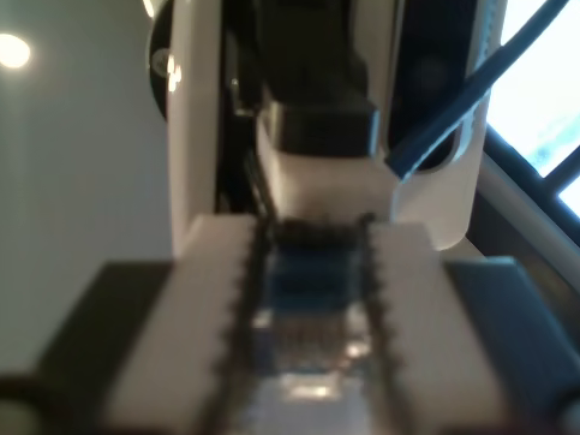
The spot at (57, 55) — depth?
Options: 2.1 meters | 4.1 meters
2.1 meters
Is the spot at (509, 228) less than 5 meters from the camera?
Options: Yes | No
Yes
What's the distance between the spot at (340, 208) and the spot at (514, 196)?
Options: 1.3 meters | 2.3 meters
2.3 meters
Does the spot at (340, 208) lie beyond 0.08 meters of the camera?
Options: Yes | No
Yes
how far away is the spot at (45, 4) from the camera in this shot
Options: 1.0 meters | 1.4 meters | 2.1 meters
2.1 meters
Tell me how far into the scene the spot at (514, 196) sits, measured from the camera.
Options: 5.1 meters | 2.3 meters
2.3 meters
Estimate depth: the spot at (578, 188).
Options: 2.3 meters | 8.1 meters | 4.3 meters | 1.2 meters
2.3 meters
